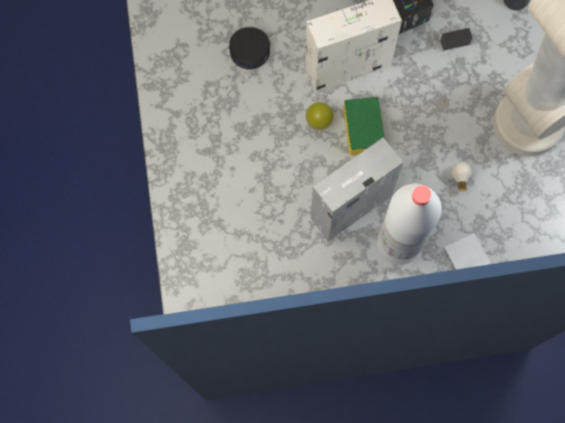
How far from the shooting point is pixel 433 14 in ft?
6.207

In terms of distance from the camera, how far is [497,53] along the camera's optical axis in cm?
186.4

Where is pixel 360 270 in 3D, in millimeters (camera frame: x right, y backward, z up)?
(152, -1733, -116)

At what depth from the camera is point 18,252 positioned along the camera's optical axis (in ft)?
8.638

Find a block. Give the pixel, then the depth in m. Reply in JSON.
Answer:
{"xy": [455, 39], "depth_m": 1.837}

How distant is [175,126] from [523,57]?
0.737m

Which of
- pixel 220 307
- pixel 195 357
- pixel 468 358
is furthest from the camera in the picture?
pixel 468 358

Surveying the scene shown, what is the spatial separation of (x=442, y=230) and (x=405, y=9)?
45.8 cm

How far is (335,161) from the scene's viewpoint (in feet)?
5.902

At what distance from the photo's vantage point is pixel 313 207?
167.3 centimetres

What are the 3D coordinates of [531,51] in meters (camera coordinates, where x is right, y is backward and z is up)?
(0.518, -1.865, 0.334)

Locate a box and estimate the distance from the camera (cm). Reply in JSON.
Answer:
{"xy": [355, 189], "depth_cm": 157.0}

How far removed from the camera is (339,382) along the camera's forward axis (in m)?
2.514

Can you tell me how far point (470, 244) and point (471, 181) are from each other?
5.24 inches

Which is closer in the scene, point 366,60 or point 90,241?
point 366,60

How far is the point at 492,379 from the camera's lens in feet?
8.241

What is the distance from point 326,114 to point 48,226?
1202mm

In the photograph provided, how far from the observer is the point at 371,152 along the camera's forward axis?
5.214ft
